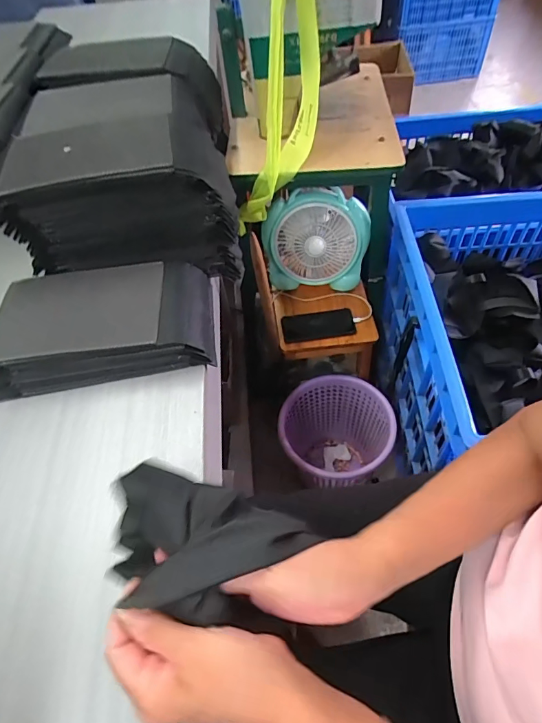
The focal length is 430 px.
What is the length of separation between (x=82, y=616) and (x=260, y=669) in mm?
246

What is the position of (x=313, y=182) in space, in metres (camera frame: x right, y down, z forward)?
(0.083, -0.341, 0.839)

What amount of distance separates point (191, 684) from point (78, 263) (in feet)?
1.762

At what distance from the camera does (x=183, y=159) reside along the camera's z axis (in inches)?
21.91

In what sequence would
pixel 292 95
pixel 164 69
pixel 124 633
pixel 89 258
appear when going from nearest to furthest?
pixel 124 633
pixel 89 258
pixel 164 69
pixel 292 95

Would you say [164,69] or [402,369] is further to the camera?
[402,369]

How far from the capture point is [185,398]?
0.532 metres

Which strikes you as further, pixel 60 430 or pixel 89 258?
pixel 89 258

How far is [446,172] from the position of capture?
1.233 metres

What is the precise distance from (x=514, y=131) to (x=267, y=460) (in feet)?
4.078

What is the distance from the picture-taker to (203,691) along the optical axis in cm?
24.8

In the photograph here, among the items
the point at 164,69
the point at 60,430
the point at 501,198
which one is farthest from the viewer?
the point at 501,198

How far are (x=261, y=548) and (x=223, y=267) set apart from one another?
458 mm

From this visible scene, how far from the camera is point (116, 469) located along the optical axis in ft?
1.644

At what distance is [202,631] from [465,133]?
157.1cm

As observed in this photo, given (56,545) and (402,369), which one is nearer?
(56,545)

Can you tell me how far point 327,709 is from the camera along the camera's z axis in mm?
255

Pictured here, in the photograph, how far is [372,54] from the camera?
5.598ft

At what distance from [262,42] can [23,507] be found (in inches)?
30.48

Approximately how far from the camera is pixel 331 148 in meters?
0.842

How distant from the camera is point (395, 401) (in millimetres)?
1065

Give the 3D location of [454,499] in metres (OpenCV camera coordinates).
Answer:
(0.147, 0.111, 0.328)

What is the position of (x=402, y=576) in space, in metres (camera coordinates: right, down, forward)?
(0.097, 0.160, 0.302)
